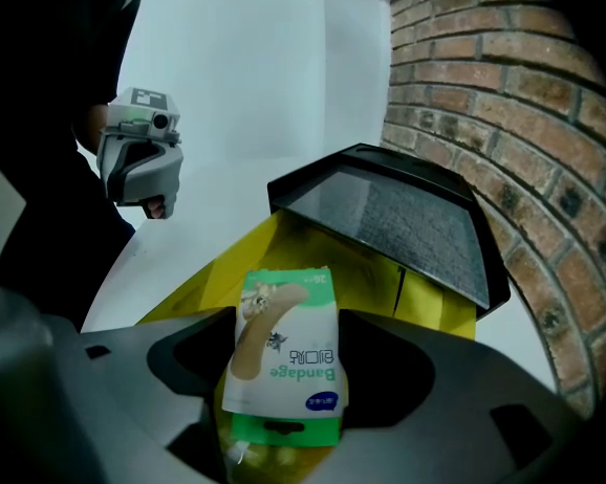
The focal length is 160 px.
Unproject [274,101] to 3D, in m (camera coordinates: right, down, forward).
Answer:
(-0.079, -0.424, 0.373)

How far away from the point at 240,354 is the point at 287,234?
0.139 meters

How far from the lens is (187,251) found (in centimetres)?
18.2

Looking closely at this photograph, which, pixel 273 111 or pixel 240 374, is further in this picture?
pixel 273 111

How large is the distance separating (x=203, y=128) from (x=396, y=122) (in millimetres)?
584

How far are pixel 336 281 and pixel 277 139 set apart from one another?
0.491 m

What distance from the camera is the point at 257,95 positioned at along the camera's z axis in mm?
354

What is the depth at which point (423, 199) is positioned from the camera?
160 millimetres

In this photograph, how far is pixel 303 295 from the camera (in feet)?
0.336

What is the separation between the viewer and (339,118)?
0.417 meters

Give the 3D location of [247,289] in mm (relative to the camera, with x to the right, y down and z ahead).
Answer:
(-38, 34, 104)

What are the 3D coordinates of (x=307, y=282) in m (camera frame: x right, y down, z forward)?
(0.003, 0.028, 0.108)

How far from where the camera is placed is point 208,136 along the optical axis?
39.5 centimetres

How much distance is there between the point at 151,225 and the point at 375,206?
1.178 ft

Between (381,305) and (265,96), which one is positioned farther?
(265,96)

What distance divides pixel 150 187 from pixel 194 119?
1.485 ft

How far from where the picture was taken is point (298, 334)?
0.286ft

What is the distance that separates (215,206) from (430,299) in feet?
1.105

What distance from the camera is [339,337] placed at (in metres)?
0.085

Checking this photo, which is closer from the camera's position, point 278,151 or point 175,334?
point 175,334

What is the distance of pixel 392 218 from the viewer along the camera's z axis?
13.7cm

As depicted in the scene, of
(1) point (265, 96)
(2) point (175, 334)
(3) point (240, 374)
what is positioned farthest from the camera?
(1) point (265, 96)

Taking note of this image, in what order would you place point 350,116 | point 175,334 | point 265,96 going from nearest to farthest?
point 175,334 → point 265,96 → point 350,116
